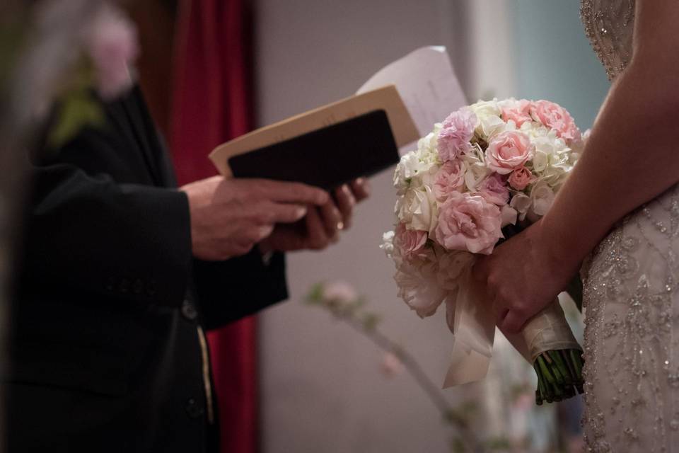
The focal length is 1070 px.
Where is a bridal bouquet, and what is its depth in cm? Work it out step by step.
Position in the image: (477, 216)
Opposite edges: (477, 103), (484, 373)
Apparent size = √((484 − 477)² + (373 − 103)²) = 270 px
Actual size ≈ 33.0 cm
Distance = focal length × actual size / apparent size = 1070 × 33.0 / 270 = 130.8 cm
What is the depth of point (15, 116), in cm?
82.4
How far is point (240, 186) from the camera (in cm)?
176.8
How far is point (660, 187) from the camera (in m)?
1.185
